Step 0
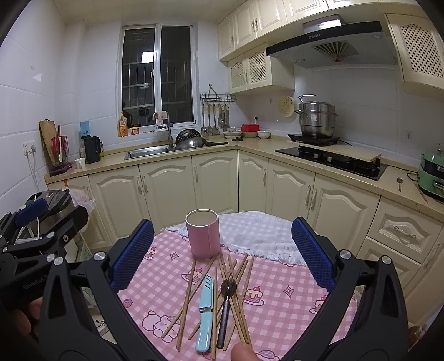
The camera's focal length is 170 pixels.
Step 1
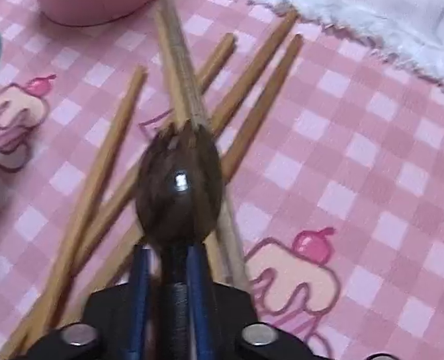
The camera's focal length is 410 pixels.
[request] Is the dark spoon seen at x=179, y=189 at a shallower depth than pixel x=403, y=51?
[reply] Yes.
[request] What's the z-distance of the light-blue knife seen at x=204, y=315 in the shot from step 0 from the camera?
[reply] 23.5 cm.
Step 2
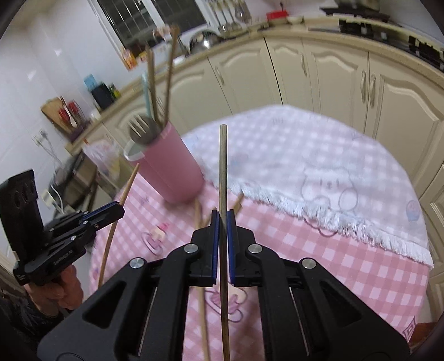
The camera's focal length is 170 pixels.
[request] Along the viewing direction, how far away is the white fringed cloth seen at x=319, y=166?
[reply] 20.8 cm.
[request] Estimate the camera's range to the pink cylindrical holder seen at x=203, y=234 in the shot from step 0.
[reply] 37.8 cm.
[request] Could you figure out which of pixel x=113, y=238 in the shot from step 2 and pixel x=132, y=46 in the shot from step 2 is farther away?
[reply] Pixel x=132, y=46 in the shot from step 2.
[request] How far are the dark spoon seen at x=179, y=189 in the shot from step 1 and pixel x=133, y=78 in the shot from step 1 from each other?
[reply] 7.3 cm.
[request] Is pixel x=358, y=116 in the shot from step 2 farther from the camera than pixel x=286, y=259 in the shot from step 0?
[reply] Yes.
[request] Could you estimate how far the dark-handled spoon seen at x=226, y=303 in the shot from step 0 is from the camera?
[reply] 26.4 cm.
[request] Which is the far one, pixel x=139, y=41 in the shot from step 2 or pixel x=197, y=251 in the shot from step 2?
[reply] Pixel x=139, y=41 in the shot from step 2.
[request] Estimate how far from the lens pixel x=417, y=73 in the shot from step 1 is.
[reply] 17.2 cm.
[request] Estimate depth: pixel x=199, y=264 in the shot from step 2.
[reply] 7.5 cm.
